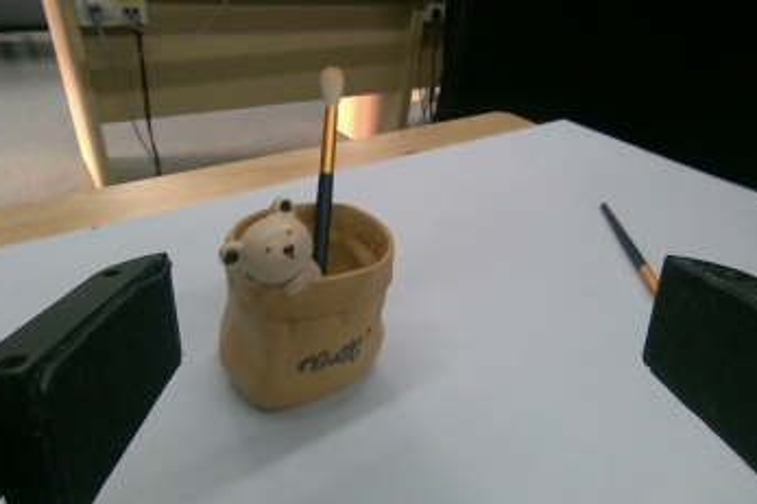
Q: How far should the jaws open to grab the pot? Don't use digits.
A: three inches
